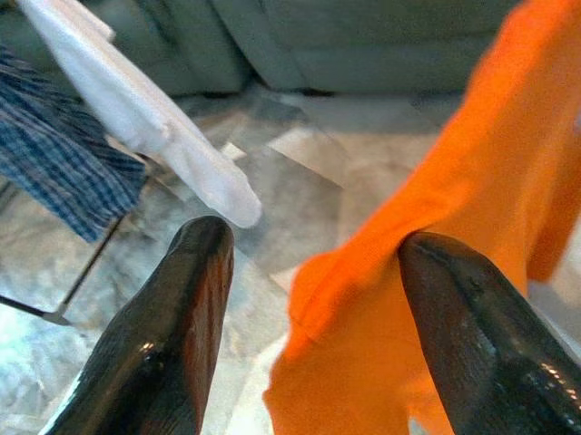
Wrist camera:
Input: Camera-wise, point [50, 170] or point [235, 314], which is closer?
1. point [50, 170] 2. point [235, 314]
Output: 1
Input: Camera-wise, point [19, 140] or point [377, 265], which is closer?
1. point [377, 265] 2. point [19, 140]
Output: 1
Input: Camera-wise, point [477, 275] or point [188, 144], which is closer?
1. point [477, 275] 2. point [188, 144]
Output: 1
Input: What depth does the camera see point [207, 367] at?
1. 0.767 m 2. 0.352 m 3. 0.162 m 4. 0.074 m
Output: 4
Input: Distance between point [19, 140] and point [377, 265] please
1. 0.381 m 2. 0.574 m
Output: 2
